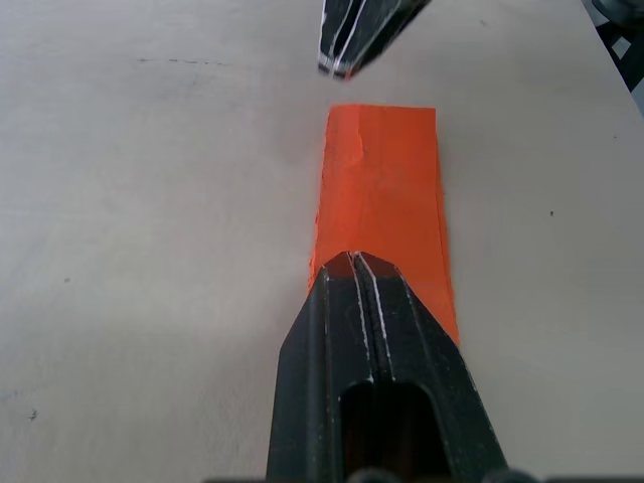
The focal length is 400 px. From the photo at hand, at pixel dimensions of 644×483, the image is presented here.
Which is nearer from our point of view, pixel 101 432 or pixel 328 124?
pixel 101 432

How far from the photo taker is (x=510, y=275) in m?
0.118

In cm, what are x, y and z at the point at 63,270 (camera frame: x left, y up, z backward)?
(7.2, -0.8, -10.9)

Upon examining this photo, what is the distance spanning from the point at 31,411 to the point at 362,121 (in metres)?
0.125

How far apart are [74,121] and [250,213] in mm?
78

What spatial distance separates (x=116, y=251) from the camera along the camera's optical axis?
0.113 meters

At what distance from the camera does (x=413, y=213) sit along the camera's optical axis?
119 millimetres

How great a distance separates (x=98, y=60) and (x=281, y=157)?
0.095 metres

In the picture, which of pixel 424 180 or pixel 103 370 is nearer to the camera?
pixel 103 370

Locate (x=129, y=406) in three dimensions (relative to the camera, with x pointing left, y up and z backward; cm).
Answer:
(4.5, -3.9, -9.1)

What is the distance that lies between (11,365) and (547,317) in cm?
14.0

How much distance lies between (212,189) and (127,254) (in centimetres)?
3.3

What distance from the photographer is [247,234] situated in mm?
120

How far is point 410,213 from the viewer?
0.390 feet

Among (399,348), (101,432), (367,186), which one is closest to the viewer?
(399,348)

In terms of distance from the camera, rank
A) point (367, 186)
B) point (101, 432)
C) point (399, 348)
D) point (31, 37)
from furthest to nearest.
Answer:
point (31, 37) > point (367, 186) > point (101, 432) > point (399, 348)

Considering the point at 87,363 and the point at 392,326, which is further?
the point at 87,363

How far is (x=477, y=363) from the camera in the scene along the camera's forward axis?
0.102 meters

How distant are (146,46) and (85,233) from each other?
99 millimetres

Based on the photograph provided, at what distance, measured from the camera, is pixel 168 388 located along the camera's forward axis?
0.308ft

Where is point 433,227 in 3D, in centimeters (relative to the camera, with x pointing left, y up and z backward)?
(-3.4, 0.4, -12.0)

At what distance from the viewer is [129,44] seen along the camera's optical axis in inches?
6.72

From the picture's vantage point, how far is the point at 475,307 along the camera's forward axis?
0.112 metres
